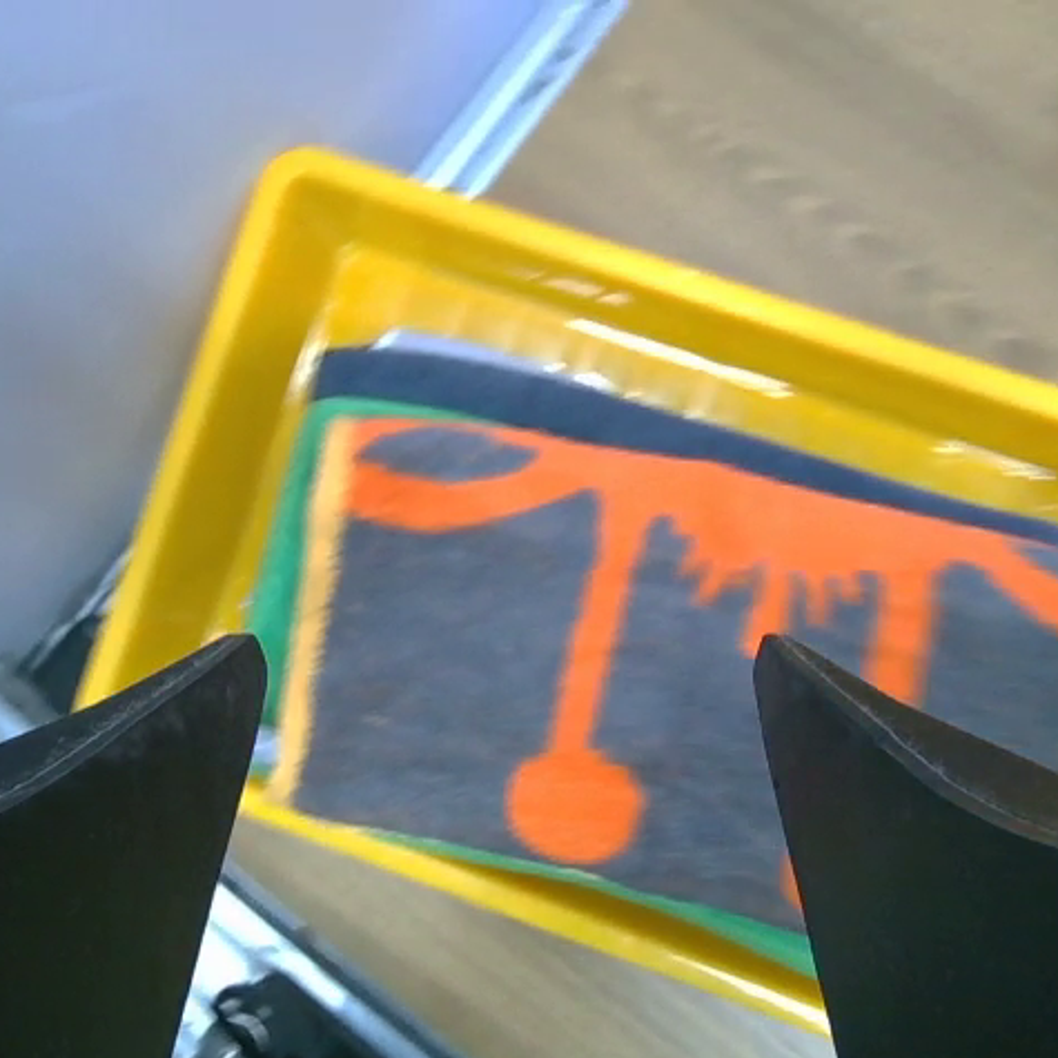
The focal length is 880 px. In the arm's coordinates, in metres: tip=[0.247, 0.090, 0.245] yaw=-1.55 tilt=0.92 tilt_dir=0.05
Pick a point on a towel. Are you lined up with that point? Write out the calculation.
Towel: at (535, 611)
Where the gripper would land if lowered vertically: (540, 626)
Gap right in the picture ≈ -0.002 m
Gap up in the picture ≈ 0.004 m
Picture right, in the arm's axes = (cos(yaw), sin(yaw)) = (cos(-1.55), sin(-1.55)) = (0.021, -1.000)
Picture up, in the arm's axes = (-sin(yaw), cos(yaw)) = (1.000, 0.021)
Move = gap right × picture right + gap up × picture up = -0.002 × (0.021, -1.000) + 0.004 × (1.000, 0.021) = (0.004, 0.002) m
Target = tip + move = (0.247, 0.090) + (0.004, 0.002) = (0.251, 0.092) m
Distance to move = √(0.004² + 0.002²) = 0.004 m
Lined up (within 0.02 m)? 0.004 < 0.02, so yes
